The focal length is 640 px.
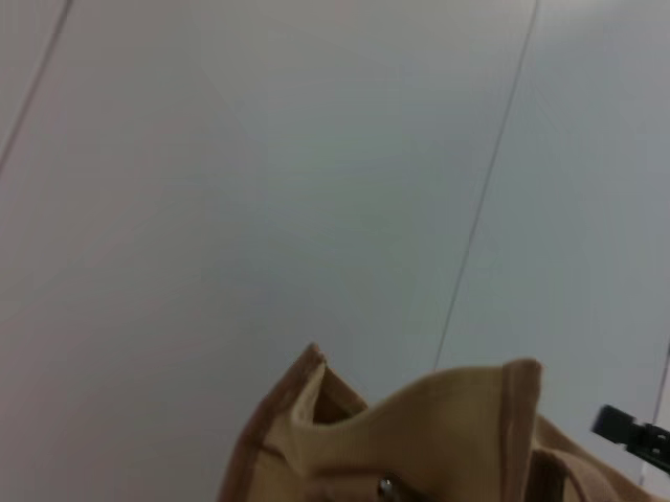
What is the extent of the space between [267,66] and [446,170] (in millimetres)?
212

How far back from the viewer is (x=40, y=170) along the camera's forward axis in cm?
40.5

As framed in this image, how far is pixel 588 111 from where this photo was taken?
736 millimetres

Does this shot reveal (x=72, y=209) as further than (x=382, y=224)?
No

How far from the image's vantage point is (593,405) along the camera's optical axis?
0.783m

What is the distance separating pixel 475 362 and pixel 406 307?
11.5 centimetres

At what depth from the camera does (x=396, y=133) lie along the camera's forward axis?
57.5 cm

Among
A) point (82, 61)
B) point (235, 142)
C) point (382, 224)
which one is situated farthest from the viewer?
point (382, 224)

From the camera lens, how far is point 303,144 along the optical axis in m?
0.517

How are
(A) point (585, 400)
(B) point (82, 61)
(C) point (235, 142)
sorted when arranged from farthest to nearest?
(A) point (585, 400) → (C) point (235, 142) → (B) point (82, 61)

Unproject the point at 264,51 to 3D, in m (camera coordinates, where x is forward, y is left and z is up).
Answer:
(0.491, 0.049, 0.155)

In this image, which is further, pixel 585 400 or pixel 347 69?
pixel 585 400

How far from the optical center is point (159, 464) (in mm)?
465

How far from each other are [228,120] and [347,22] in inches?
5.57

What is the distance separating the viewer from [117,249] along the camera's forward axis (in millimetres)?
437

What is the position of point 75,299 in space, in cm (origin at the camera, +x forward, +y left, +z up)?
(42.3, 16.6, -3.0)

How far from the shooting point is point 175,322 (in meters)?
0.464

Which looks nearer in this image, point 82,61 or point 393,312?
point 82,61

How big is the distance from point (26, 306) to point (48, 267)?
0.092ft

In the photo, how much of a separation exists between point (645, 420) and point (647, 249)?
0.750ft

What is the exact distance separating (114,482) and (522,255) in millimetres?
461

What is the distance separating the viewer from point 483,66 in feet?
2.074

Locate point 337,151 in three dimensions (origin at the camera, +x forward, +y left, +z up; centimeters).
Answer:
(53.8, -0.8, 8.7)
